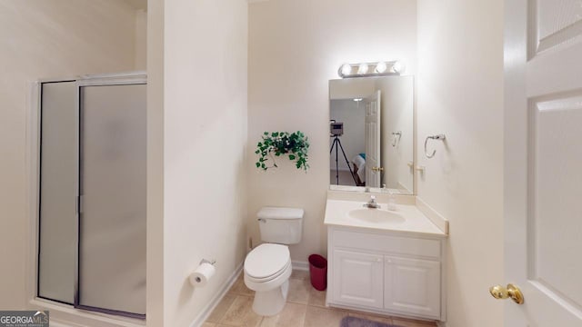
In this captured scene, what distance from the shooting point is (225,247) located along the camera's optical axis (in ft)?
6.67

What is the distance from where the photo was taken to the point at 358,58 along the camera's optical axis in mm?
2223

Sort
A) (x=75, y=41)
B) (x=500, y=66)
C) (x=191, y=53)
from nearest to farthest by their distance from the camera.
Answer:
(x=500, y=66), (x=191, y=53), (x=75, y=41)

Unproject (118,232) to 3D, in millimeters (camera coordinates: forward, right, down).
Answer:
(1517, -1217, 485)

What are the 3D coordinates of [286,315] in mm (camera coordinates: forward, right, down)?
(1736, -33, 1231)

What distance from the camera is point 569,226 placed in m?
0.52

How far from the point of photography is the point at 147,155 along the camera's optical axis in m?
1.31

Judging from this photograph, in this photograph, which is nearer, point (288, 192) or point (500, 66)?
point (500, 66)

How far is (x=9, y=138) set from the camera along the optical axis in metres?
1.53

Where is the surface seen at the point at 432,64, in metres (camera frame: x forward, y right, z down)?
(1.78, 1.17, -0.82)

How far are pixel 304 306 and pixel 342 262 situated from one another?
532 mm

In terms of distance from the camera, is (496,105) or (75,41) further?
(75,41)

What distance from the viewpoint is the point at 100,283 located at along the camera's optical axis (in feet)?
5.05

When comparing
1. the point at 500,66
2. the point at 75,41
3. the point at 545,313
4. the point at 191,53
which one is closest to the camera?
the point at 545,313

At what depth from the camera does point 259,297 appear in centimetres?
179

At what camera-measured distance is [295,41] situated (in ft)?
7.69

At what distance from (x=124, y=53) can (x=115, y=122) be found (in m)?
1.38

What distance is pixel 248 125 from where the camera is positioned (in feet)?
8.13

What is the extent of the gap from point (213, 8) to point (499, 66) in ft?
6.52

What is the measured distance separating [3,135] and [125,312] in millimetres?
1503

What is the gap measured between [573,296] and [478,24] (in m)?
1.30

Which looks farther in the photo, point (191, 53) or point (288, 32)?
point (288, 32)

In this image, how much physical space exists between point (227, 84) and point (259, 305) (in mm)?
1971
